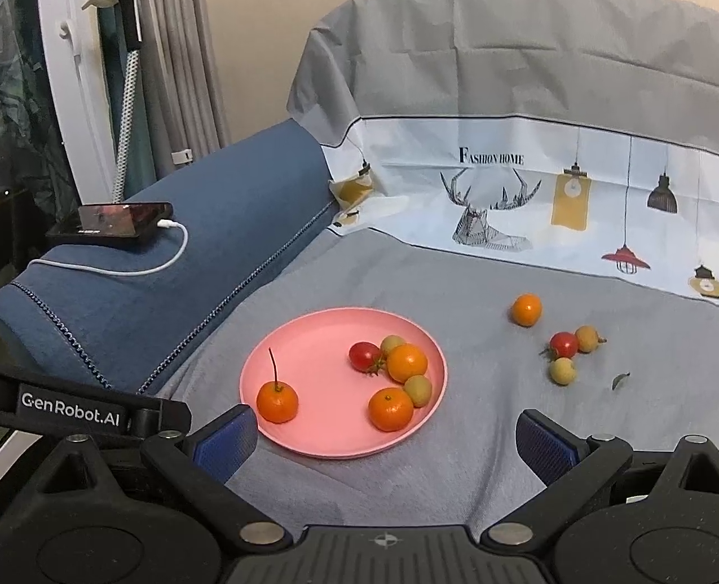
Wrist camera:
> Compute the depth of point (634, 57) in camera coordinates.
About 513 mm.
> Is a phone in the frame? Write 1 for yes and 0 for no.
1
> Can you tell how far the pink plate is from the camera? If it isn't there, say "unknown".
About 449 mm.
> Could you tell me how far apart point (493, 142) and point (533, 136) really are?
About 71 mm.
